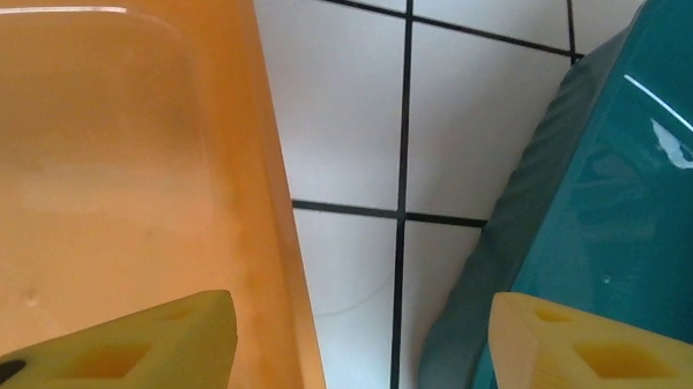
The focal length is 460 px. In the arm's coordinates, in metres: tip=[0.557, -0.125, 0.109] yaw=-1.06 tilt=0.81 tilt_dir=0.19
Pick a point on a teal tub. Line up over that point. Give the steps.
Teal tub: at (612, 216)
Going straight down, the gripper lands at: (317, 306)
Gap right in the image ≈ 0.165 m
Gap up in the image ≈ 0.039 m
Image right, in the arm's axes = (cos(yaw), sin(yaw)) = (cos(-1.06), sin(-1.06)) = (0.489, -0.872)
Image up, in the arm's axes = (-sin(yaw), cos(yaw)) = (0.872, 0.489)
Move = gap right × image right + gap up × image up = 0.165 × (0.489, -0.872) + 0.039 × (0.872, 0.489) = (0.115, -0.125) m
Target = tip + move = (0.557, -0.125) + (0.115, -0.125) = (0.672, -0.250) m
Distance to move = √(0.115² + (-0.125)²) = 0.170 m
Already lined up (within 0.02 m)? 0.170 ≥ 0.02, so no
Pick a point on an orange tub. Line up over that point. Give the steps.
Orange tub: at (105, 124)
Going straight down, the gripper lands at: (317, 306)
Gap right in the image ≈ -0.073 m
Gap up in the image ≈ 0.064 m
Image right, in the arm's axes = (cos(yaw), sin(yaw)) = (cos(-1.06), sin(-1.06)) = (0.489, -0.872)
Image up, in the arm's axes = (-sin(yaw), cos(yaw)) = (0.872, 0.489)
Move = gap right × image right + gap up × image up = -0.073 × (0.489, -0.872) + 0.064 × (0.872, 0.489) = (0.020, 0.095) m
Target = tip + move = (0.557, -0.125) + (0.020, 0.095) = (0.577, -0.030) m
Distance to move = √(0.020² + 0.095²) = 0.097 m
Already lined up (within 0.02 m)? 0.097 ≥ 0.02, so no
